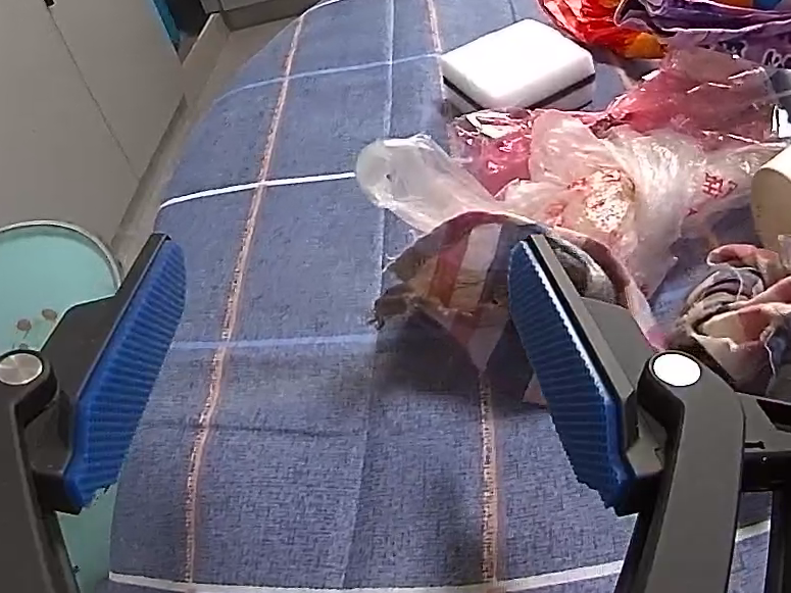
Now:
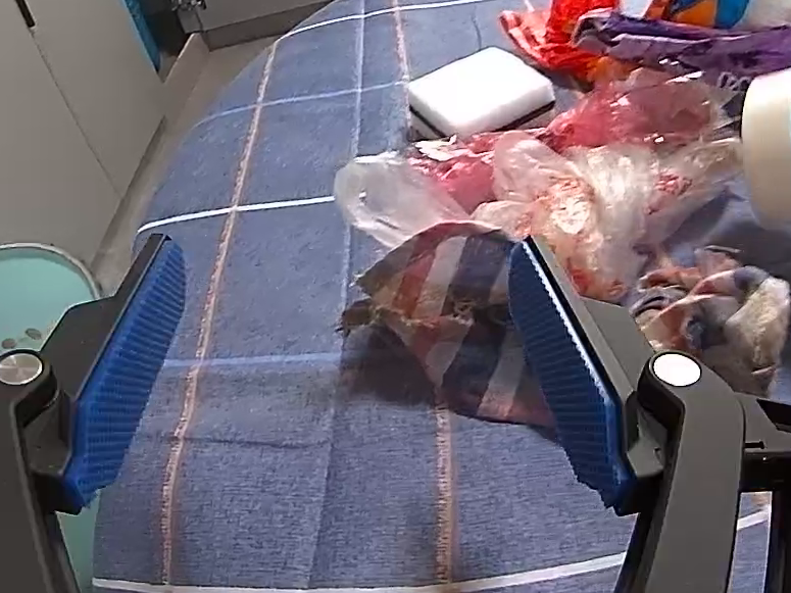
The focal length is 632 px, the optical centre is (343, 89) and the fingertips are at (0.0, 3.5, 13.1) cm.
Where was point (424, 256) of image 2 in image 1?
[456, 243]
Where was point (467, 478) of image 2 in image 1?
[513, 468]
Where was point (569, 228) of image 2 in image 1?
[603, 225]
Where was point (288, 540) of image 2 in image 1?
[321, 535]
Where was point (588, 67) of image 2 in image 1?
[626, 43]
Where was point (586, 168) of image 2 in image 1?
[628, 156]
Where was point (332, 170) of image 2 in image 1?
[359, 147]
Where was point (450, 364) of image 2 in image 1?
[493, 350]
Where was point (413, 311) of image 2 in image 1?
[450, 298]
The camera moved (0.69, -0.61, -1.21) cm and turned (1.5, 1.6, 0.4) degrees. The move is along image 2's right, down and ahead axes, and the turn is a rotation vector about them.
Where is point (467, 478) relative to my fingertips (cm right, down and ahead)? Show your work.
Same point in image 1: (513, 468)
Lens distortion: too large to triangulate
Depth by eye ≈ 15.8 cm
Right of the camera ≈ 3.7 cm
Down from the camera ≈ 11.5 cm
Offset = (right, down, depth) - fingertips = (3.7, 11.5, 15.8) - (0.0, 3.5, 13.1) = (3.7, 8.0, 2.7) cm
Between the fingers? no
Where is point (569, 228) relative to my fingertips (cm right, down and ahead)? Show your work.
Same point in image 1: (603, 225)
Lens distortion: too large to triangulate
Depth by eye ≈ 18.3 cm
Right of the camera ≈ 7.0 cm
Down from the camera ≈ 4.3 cm
Offset = (right, down, depth) - fingertips = (7.0, 4.3, 18.3) - (0.0, 3.5, 13.1) = (7.0, 0.8, 5.2) cm
Between the fingers? no
